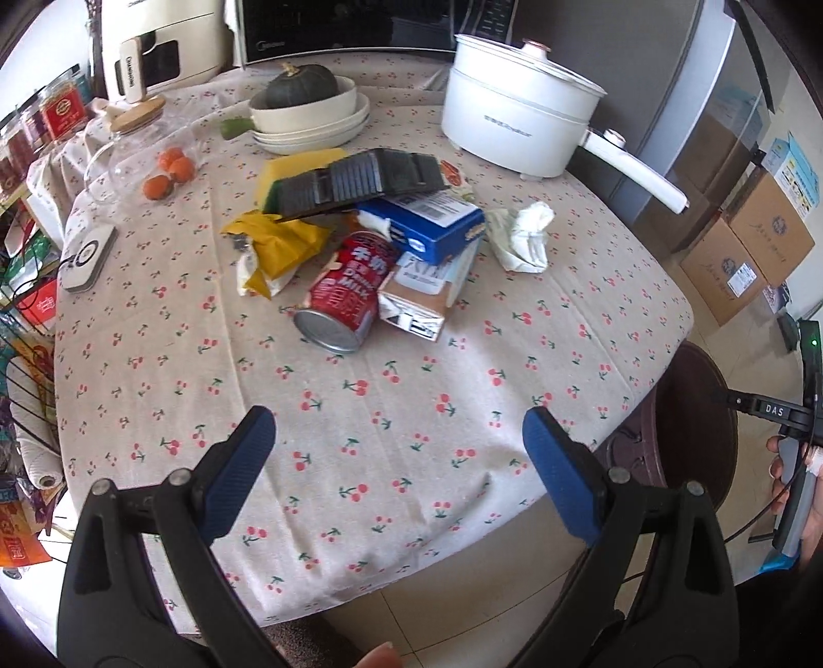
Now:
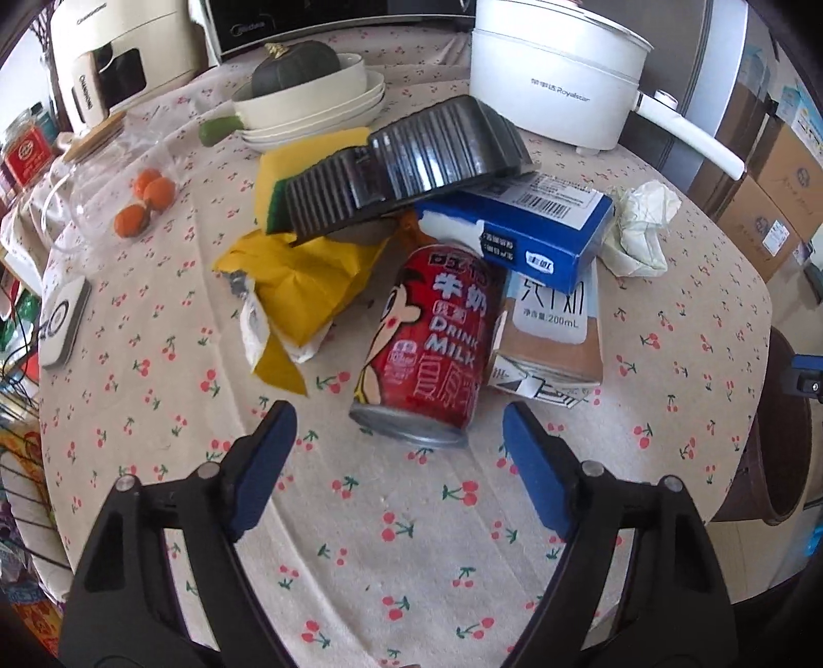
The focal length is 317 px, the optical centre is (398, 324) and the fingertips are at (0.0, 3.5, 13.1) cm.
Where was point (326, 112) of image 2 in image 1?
[319, 128]
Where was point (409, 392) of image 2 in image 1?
[324, 302]
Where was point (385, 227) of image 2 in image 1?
[337, 217]
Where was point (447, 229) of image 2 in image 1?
[371, 222]
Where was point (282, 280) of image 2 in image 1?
[269, 241]
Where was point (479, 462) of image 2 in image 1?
[371, 369]
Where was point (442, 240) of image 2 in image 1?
[368, 228]
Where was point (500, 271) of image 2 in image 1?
[401, 251]
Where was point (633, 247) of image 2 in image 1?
[518, 250]
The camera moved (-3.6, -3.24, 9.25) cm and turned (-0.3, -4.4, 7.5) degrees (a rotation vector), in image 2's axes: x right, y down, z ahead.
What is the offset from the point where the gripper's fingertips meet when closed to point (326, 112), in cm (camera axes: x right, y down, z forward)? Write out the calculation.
Same point in image 1: (319, 128)
Lens distortion: large, but it mostly cancels out here
With the camera's turn undone = (319, 128) rotated by (0.3, 4.4, -7.5) degrees = (320, 140)
Disparity in y = 140 - 112 = 28 px
Pixels from centre = 140 - 324 = -184 px
Depth = (focal length · move down - pixels from centre · move ahead) / disparity = (317 · (-3.24) - (-184) · 9.25) / 28 = (-1027.08 - (-1702)) / 28 = 674.92 / 28 = 24.1 cm
Right of the camera ≈ -6.7 cm
Down from the camera ≈ -19.7 cm
Offset = (right, down, depth) - fingertips = (-6.7, -19.7, 24.1) - (0.0, 3.5, 13.1) = (-6.7, -23.2, 11.0) cm
Between the fingers? no
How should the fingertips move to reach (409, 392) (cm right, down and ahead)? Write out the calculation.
Same point in image 1: (324, 302)
Lens distortion: small
With the camera's turn undone = (324, 302) rotated by (0.3, 4.4, -7.5) degrees = (347, 309)
Disparity in y = 309 - 392 = -83 px
Pixels from centre = 309 - 324 = -15 px
Depth = (focal length · move down - pixels from centre · move ahead) / disparity = (317 · (-3.24) - (-15) · 9.25) / (-83) = (-1027.08 - (-138.75)) / (-83) = -888.33 / (-83) = 10.7 cm
Right of the camera = (x - centre x) · depth / focal length = (409 - 398) · 10.7 / 317 = 0.4 cm
Down from the camera = (y - centre y) · depth / focal length = (392 - 324) · 10.7 / 317 = 2.3 cm
Offset = (right, down, depth) - fingertips = (0.4, 2.3, 10.7) - (0.0, 3.5, 13.1) = (0.4, -1.2, -2.4) cm
Between the fingers? maybe
